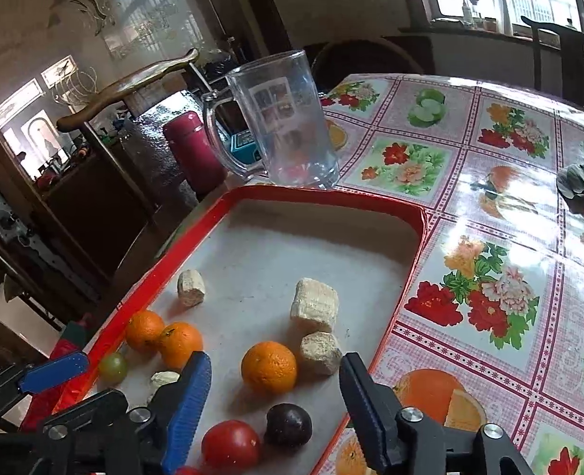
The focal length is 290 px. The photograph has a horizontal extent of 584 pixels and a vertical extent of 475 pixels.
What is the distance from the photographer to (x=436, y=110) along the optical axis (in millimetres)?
337

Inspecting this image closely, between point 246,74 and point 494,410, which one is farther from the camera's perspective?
point 246,74

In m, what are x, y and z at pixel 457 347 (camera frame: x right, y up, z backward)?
(0.105, -0.064, -0.153)

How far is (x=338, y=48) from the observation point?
4.773 feet

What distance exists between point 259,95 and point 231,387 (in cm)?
24.7

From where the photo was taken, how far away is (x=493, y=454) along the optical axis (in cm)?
4.7

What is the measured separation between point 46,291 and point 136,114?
81.8 cm

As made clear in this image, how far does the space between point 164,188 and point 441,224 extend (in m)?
0.640

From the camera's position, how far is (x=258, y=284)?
23.8cm

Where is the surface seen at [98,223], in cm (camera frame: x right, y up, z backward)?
(-75.7, 8.3, -98.3)

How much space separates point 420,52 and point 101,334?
65.53 inches

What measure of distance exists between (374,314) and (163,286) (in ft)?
0.620

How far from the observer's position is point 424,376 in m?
0.148

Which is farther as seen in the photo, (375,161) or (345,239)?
(375,161)

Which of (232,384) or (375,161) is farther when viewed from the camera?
(375,161)

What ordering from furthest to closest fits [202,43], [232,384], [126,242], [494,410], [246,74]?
1. [202,43]
2. [126,242]
3. [246,74]
4. [232,384]
5. [494,410]

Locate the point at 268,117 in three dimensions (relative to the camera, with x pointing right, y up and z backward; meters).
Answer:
(-0.021, 0.118, -0.269)

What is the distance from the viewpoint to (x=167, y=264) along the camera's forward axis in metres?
0.259

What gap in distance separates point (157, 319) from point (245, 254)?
0.328ft

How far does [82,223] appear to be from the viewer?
94.0cm

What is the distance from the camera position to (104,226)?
1004 mm

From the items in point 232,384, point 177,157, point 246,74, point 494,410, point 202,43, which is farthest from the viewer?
point 202,43

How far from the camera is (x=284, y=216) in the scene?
0.290 metres
